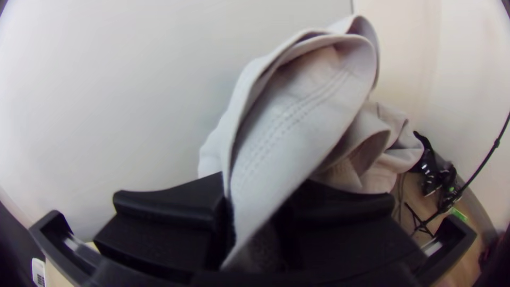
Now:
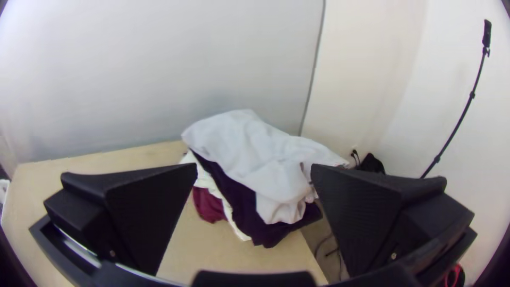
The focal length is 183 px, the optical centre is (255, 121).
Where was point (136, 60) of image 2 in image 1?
[113, 125]
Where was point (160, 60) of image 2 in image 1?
[144, 116]
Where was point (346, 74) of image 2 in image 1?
[392, 58]
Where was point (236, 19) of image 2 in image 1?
[237, 20]
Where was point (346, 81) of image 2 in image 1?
[392, 67]
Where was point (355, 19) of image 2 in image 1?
out of view
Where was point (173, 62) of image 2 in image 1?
[162, 113]
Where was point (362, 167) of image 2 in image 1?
hidden
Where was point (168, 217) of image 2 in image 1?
on the gripper
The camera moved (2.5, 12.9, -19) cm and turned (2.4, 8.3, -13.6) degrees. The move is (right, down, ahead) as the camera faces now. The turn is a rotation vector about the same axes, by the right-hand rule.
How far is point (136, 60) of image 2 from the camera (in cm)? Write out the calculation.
Same point in image 1: (113, 125)
Lens distortion: too large to triangulate
Depth by eye ≈ 44.8 cm
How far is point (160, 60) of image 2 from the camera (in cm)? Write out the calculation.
Same point in image 1: (144, 116)
Lens distortion: too large to triangulate
Depth by eye ≈ 48.0 cm
